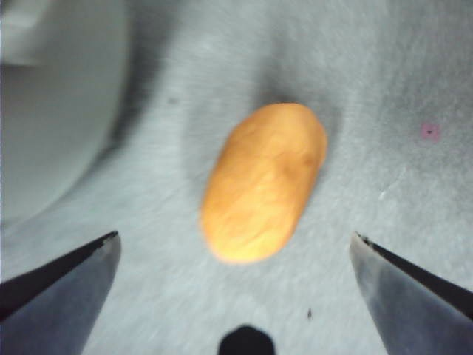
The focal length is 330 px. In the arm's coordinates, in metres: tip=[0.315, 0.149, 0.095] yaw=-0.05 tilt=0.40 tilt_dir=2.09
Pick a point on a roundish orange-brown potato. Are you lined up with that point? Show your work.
Roundish orange-brown potato: at (263, 177)
Going straight down, the gripper lands at: (256, 226)
Gap right in the picture ≈ 0.003 m
Gap up in the picture ≈ 0.025 m
Picture right, in the arm's axes = (cos(yaw), sin(yaw)) = (cos(-0.05), sin(-0.05)) = (0.999, -0.050)
Picture up, in the arm's axes = (-sin(yaw), cos(yaw)) = (0.050, 0.999)
Move = gap right × picture right + gap up × picture up = 0.003 × (0.999, -0.050) + 0.025 × (0.050, 0.999) = (0.004, 0.025) m
Goal = tip + move = (0.315, 0.149) + (0.004, 0.025) = (0.319, 0.174) m
Distance to move = √(0.004² + 0.025²) = 0.025 m
Lined up (within 0.02 m)? 0.025 ≥ 0.02, so no
